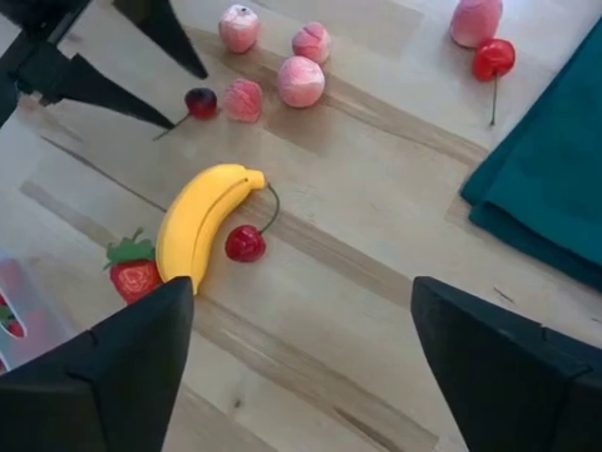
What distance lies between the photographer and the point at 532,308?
0.25m

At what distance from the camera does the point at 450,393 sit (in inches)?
3.65

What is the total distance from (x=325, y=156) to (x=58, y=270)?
0.21m

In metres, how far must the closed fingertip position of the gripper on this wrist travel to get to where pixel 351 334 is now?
0.16

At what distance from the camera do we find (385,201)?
27.3 cm

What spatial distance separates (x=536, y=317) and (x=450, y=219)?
0.07m

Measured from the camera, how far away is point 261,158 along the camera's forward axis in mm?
288

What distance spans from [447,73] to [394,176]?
0.08 metres

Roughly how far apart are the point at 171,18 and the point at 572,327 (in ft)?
0.99

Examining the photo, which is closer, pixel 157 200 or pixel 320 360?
pixel 320 360

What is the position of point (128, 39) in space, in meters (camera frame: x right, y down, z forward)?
(-0.140, -0.151, 0.322)

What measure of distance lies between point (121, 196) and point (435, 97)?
0.768 feet

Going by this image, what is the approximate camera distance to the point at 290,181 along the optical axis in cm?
28.2

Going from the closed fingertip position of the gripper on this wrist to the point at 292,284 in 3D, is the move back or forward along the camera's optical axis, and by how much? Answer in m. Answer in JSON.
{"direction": "forward", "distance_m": 0.157}

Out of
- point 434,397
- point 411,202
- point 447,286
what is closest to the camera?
point 447,286

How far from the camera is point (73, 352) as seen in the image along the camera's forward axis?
62 mm

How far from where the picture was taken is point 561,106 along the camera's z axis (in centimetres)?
26.5

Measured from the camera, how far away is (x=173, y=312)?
8.5 centimetres

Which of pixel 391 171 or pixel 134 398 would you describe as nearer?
pixel 134 398

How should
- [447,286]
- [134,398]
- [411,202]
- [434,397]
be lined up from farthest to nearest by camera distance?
[411,202], [434,397], [447,286], [134,398]

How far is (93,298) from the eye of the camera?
0.28 m

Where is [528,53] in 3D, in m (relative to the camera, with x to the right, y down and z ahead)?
(0.155, -0.118, 0.286)

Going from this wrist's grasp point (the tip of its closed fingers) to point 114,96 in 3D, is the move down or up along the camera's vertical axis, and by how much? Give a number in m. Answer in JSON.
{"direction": "up", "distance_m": 0.094}

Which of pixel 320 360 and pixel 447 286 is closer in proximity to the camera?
pixel 447 286

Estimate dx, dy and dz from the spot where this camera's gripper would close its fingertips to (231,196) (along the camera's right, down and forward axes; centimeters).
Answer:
(-4.9, -3.7, 15.1)

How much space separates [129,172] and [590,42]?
32.4 centimetres

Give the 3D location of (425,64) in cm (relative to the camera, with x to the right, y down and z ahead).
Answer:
(8.7, -11.3, 29.1)
